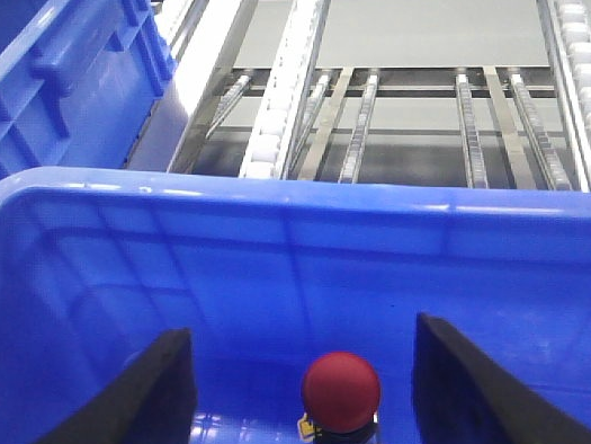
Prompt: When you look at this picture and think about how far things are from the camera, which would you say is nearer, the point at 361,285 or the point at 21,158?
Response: The point at 361,285 sits closer.

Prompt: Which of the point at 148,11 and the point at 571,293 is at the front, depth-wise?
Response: It's the point at 571,293.

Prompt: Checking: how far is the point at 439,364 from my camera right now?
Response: The point at 439,364 sits about 3.8 inches away.

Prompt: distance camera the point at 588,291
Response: Roughly 9.9 inches from the viewpoint.

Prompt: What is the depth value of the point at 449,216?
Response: That's 9.0 inches.

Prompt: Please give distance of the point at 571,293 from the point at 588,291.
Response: Looks like 0.3 inches.

